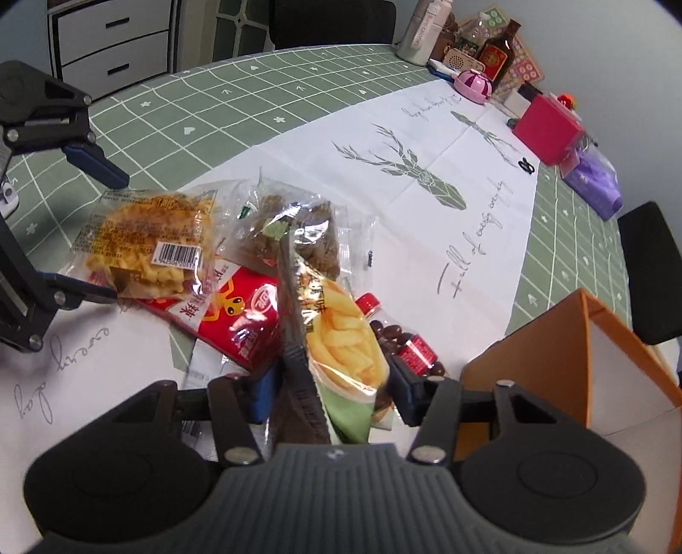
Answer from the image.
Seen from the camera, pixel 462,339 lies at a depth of 23.5 centimeters.
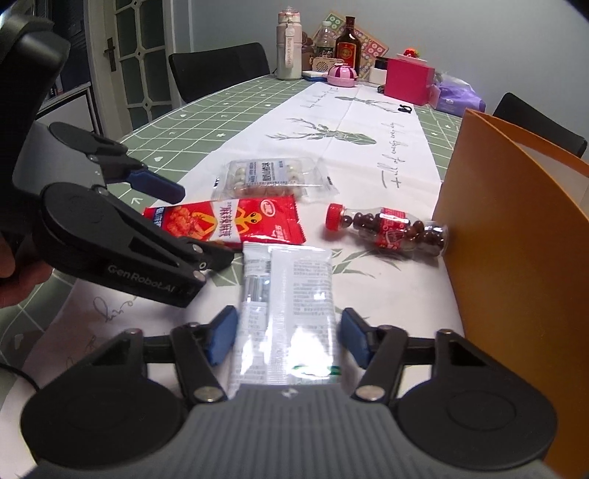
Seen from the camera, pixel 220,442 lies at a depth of 4.1 centimeters.
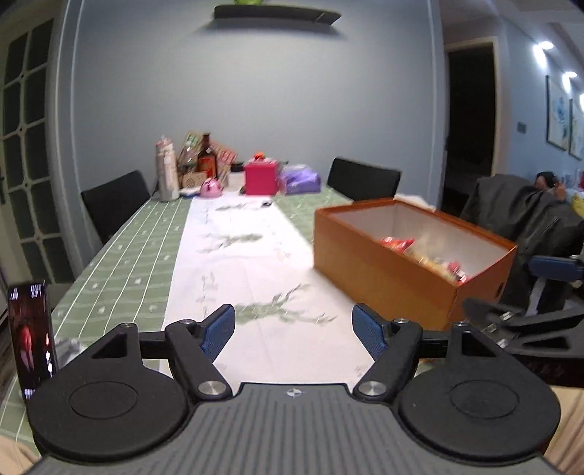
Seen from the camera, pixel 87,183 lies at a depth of 106.1 centimeters.
